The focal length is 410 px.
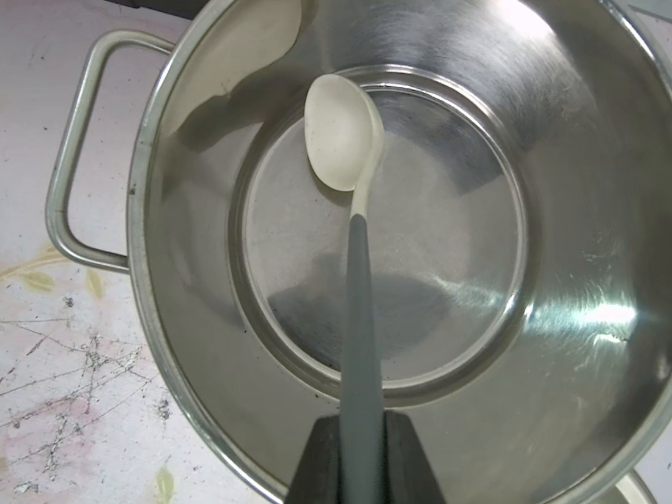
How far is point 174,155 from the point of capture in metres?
0.200

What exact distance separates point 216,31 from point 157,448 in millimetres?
296

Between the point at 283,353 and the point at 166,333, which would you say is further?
the point at 283,353

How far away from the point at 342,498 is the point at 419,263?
0.279 m

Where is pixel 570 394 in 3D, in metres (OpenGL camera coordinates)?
(0.131, -0.073, -0.231)

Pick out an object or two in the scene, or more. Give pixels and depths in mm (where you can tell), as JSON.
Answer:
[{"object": "shiny steel stockpot", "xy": [571, 98], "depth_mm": 240}, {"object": "cream-bowled grey-handled spoon", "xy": [358, 250]}]

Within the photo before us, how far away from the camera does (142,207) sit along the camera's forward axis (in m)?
0.178

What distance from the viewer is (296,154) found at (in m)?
0.345

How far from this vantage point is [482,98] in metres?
0.318

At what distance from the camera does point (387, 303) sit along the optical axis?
0.343 meters

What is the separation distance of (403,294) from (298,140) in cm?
15.0

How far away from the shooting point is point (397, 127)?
34.5cm

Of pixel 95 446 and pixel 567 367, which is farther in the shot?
pixel 95 446

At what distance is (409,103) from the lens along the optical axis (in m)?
0.342

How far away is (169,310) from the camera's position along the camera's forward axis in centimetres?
18.8

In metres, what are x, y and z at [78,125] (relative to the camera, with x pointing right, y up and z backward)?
(-0.106, 0.049, -0.171)

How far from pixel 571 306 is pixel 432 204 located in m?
0.127

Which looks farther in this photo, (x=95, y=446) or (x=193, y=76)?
(x=95, y=446)
